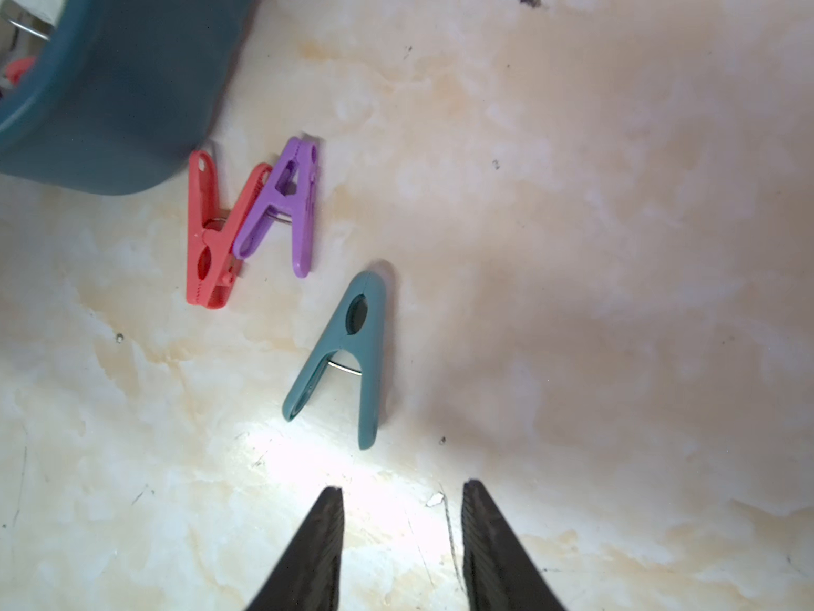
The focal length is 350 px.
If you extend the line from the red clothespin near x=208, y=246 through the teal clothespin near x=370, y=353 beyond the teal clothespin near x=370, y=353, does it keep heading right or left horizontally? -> Right.
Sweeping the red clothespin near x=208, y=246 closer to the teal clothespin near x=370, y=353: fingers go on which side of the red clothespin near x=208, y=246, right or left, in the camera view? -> Left.
